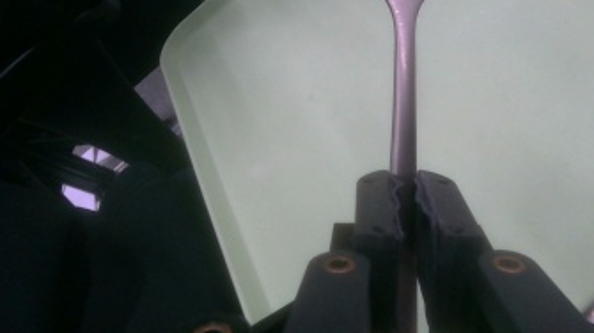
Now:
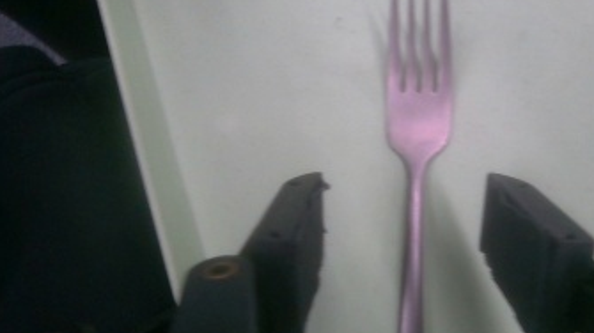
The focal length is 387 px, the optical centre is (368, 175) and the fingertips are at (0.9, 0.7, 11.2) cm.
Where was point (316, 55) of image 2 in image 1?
[300, 118]
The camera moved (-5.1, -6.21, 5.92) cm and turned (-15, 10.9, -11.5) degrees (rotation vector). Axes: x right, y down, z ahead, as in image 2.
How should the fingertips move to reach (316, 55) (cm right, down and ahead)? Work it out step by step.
Match in image 1: (300, 118)
Lens distortion: small
Corrected for the turn = (300, 118) rotated by (15, -10.9, 11.5) degrees = (237, -21)
Parallax in x = 237 − 316 = -79 px
Pixels from centre = 237 − 368 = -131 px
Depth = (focal length × move right − pixels from centre × move ahead) ÷ parallax = (387 × (-5.1) − (-131) × 5.92) ÷ (-79) = (-1973.7 − (-775.52)) ÷ (-79) = -1198.18 ÷ (-79) = 15.2 cm
Right of the camera = (x − centre x) × depth ÷ focal length = (316 − 368) × 15.2 ÷ 387 = -2.0 cm
Down from the camera = (y − centre y) × depth ÷ focal length = (55 − 175) × 15.2 ÷ 387 = -4.7 cm
Offset = (right, down, depth) − fingertips = (-2.0, -4.7, 15.2) − (0.9, 0.7, 11.2) = (-2.9, -5.4, 4.0) cm
Between the fingers? no
